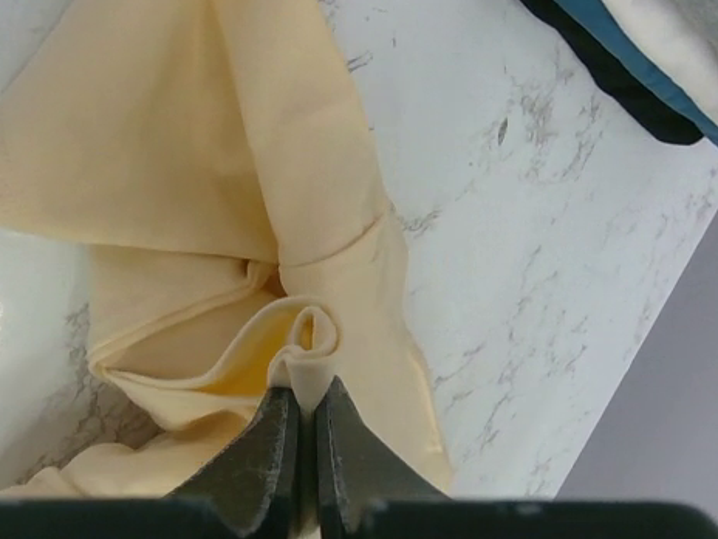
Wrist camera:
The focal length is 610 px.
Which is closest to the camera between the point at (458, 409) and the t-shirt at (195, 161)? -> t-shirt at (195, 161)
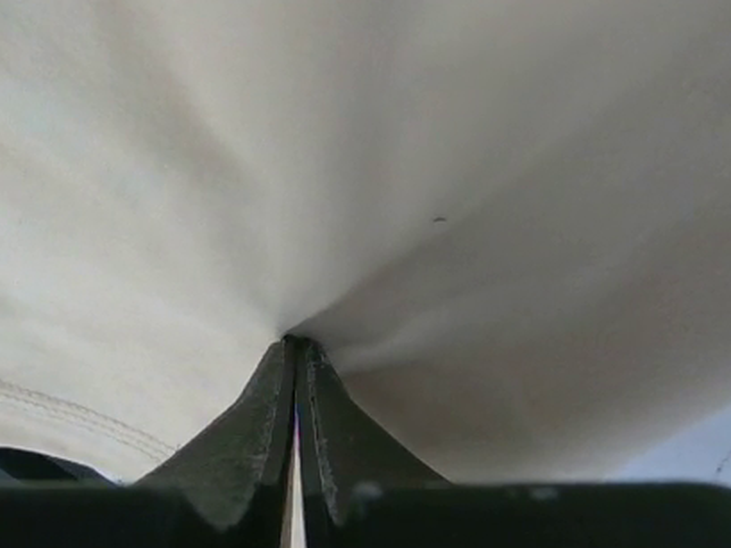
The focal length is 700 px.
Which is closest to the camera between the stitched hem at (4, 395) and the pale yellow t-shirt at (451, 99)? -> pale yellow t-shirt
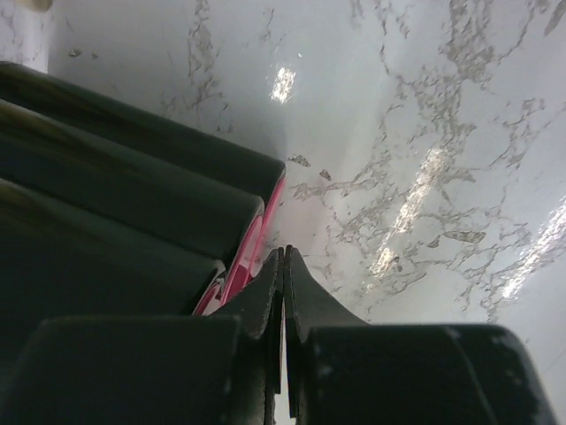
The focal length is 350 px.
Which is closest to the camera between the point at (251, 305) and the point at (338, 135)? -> point at (251, 305)
